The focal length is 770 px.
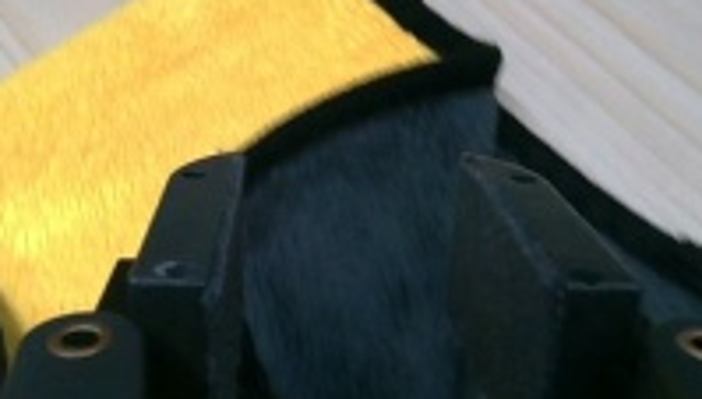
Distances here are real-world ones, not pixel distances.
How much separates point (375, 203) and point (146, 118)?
0.063 m

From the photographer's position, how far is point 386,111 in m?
0.183

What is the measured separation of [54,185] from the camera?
181 mm

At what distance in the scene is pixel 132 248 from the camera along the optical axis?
17.5 centimetres

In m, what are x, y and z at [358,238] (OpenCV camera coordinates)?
(0.001, 0.008, 0.171)

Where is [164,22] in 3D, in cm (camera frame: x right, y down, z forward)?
(-5.0, -4.7, 19.7)

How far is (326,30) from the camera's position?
0.659 feet

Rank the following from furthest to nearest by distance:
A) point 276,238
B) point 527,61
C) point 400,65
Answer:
point 527,61 → point 400,65 → point 276,238

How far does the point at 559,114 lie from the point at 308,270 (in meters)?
0.086

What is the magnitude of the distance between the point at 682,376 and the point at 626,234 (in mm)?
124

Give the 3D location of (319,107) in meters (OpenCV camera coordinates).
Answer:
(-0.008, -0.022, 0.180)

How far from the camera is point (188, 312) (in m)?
0.073

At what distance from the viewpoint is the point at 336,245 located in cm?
16.9

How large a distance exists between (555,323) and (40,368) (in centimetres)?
4.7

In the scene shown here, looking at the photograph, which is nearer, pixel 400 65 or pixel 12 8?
pixel 400 65

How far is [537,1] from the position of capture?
233mm

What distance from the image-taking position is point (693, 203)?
0.195m

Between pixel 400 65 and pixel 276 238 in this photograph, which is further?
pixel 400 65

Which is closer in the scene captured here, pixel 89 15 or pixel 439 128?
pixel 439 128

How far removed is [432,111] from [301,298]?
5.6 cm

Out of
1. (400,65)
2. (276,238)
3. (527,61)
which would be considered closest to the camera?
(276,238)

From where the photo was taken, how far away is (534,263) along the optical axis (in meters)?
0.080
